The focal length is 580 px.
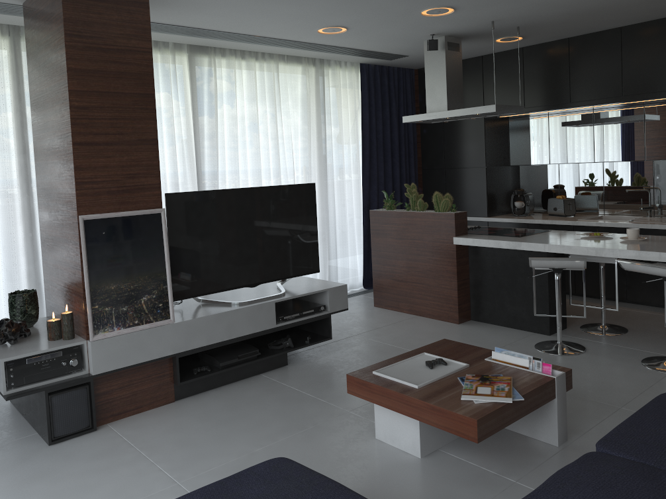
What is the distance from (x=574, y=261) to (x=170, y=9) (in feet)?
10.7

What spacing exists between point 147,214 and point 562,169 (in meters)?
4.78

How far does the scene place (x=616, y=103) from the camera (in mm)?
5337

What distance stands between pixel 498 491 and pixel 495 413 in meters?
0.33

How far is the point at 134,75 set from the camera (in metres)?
3.37

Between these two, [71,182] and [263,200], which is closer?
[71,182]

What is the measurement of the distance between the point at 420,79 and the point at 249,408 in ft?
15.7

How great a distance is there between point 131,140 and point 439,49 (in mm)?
3089

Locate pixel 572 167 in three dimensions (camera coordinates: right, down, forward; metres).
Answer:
(2.64, -0.90, 6.38)

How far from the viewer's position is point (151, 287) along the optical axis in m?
3.52

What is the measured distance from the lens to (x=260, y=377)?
407cm

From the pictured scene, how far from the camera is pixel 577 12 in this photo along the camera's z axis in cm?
457

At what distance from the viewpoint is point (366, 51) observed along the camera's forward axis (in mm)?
5703

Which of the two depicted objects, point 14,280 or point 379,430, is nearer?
point 379,430

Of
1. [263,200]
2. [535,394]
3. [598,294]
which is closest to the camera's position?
[535,394]

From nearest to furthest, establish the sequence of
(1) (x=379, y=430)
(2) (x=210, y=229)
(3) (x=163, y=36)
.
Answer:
(1) (x=379, y=430)
(2) (x=210, y=229)
(3) (x=163, y=36)

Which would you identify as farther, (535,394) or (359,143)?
(359,143)

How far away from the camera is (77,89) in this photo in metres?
3.17

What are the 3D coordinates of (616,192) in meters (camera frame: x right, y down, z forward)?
(2.96, -0.60, 6.07)

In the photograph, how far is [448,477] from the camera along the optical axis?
8.87 feet

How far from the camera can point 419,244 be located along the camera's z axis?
532cm

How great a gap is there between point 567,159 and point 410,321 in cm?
260

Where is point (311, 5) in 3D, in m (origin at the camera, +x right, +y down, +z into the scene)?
(-0.15, -1.72, 4.00)
